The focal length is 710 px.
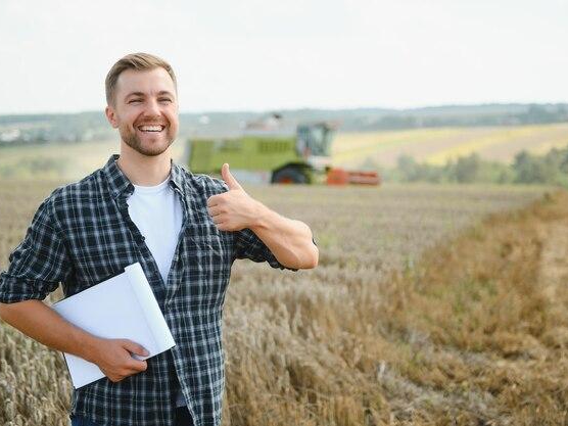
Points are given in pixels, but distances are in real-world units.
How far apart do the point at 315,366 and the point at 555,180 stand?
3851cm

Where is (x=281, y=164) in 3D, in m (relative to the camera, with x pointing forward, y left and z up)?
(37.91, 0.14, 2.55)

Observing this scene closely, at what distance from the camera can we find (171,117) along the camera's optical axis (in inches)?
86.4

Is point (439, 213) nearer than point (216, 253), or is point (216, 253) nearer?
point (216, 253)

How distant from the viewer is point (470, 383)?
4.89m

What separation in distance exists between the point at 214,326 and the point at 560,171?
41.8 metres

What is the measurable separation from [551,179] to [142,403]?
4197 cm

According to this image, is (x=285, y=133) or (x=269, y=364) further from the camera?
(x=285, y=133)

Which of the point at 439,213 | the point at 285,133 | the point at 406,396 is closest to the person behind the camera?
the point at 406,396

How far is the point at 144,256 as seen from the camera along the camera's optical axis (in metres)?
2.15

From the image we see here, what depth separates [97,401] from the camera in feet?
7.16

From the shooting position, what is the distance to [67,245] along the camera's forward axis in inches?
85.1

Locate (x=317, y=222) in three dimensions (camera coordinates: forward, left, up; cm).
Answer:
(1592, -74, -21)

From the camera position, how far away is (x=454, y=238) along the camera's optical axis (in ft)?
41.8

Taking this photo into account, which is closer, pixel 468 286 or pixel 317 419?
pixel 317 419

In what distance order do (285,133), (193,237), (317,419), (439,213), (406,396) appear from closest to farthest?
(193,237) < (317,419) < (406,396) < (439,213) < (285,133)

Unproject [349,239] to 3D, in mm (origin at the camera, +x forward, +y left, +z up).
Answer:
(12052, -1112, -448)

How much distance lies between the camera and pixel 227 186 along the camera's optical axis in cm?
238

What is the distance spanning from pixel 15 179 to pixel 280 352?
38.1 m

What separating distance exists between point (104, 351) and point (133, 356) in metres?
0.09

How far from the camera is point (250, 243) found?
7.79 ft

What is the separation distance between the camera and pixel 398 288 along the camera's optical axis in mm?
7404

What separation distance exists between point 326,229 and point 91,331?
39.8ft
